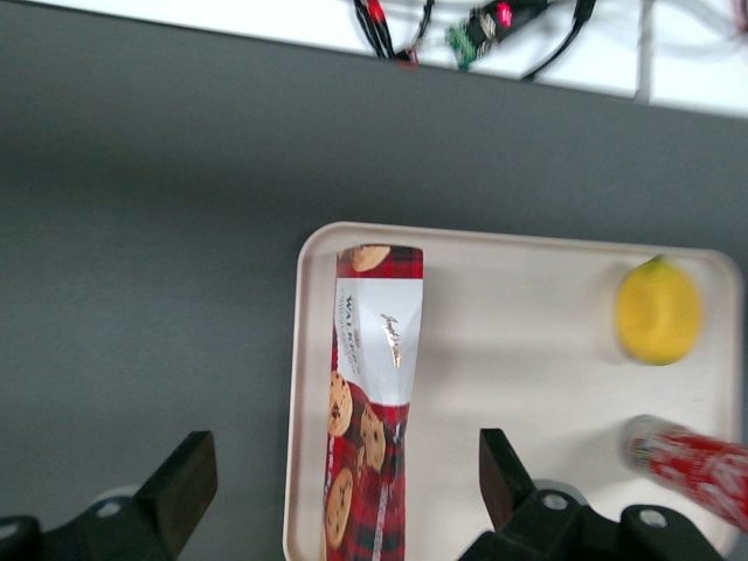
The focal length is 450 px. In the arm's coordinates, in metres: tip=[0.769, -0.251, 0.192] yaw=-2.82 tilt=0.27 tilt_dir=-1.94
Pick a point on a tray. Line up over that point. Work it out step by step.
Tray: at (520, 355)
Going straight down, the gripper lands at: (318, 366)
Offset right in the picture ≈ 0.165 m
Offset up in the picture ≈ 0.002 m
Picture right, in the arm's axes = (cos(yaw), sin(yaw)) = (cos(-2.82), sin(-2.82)) = (-0.949, -0.316)
Picture up, in the arm's axes = (-sin(yaw), cos(yaw)) = (0.316, -0.949)
Move = offset right * picture right + offset up * picture up = 0.165 * (-0.949, -0.316) + 0.002 * (0.316, -0.949) = (-0.156, -0.054) m
New position = tip + move = (0.769, -0.251) + (-0.156, -0.054) = (0.613, -0.305) m
Distance to move = sqrt((-0.156)^2 + (-0.054)^2) = 0.165 m
Lined up to begin with (within 0.02 m)? 0.165 >= 0.02, so no
